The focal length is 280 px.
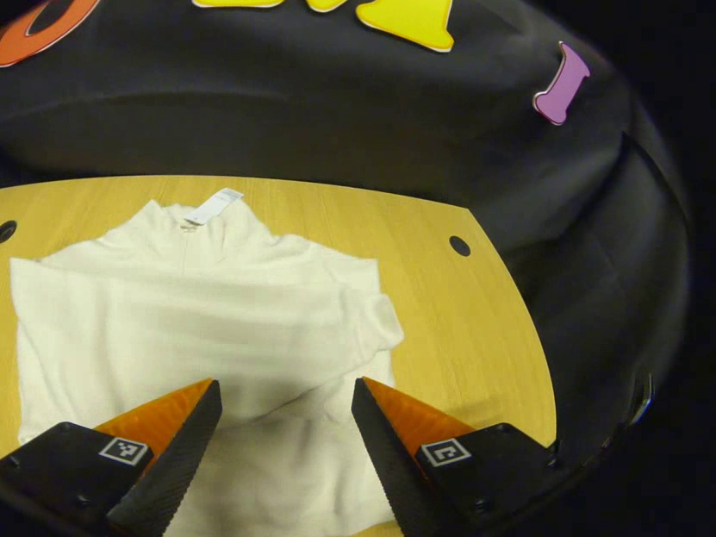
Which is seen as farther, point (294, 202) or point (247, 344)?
point (294, 202)

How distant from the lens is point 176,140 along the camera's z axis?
0.290 meters

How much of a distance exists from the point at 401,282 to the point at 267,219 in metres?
0.227

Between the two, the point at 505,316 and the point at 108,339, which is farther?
the point at 505,316

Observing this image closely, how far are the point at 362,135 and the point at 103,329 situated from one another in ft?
1.508

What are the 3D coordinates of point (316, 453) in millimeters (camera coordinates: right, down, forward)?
(-28, 208, 214)

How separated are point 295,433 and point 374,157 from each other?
45.6 centimetres

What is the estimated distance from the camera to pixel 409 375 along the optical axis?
0.315 metres

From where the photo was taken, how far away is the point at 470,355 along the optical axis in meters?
0.369

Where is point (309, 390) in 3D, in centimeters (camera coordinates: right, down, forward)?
(-4.4, 14.2, 25.2)

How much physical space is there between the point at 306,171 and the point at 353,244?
0.158m

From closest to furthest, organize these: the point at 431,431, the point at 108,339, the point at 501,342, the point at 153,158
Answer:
the point at 431,431 → the point at 108,339 → the point at 153,158 → the point at 501,342

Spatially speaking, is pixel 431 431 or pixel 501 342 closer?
pixel 431 431

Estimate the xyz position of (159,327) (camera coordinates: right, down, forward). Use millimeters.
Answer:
(-203, 72, 227)

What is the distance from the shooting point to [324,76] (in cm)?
27.4

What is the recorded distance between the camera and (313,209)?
1.439 ft

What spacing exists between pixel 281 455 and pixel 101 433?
20.9cm

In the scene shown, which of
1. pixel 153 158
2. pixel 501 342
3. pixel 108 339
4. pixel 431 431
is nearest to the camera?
pixel 431 431

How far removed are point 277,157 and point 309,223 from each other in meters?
0.129

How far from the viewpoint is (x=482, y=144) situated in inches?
16.45

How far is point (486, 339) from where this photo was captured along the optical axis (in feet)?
1.323

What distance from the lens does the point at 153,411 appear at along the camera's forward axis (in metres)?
0.079

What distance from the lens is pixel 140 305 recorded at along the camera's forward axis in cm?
23.1
